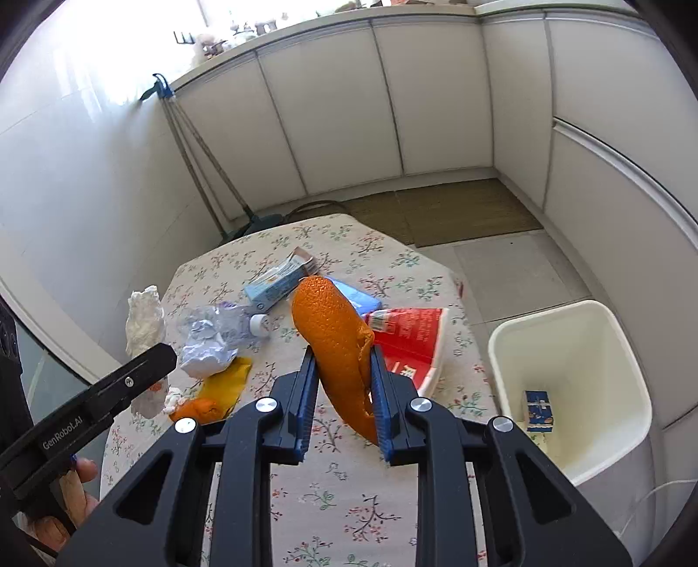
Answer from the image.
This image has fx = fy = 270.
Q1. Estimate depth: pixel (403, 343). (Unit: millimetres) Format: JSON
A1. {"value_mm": 272}

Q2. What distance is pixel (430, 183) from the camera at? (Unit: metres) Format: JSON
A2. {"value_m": 1.029}

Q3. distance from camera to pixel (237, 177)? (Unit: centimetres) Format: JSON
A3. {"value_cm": 96.9}

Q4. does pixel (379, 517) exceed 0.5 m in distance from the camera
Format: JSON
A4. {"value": false}

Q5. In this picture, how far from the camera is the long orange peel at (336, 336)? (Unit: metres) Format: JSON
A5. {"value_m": 0.108}

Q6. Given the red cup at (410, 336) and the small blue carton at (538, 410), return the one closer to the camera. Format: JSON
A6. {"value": "red cup"}

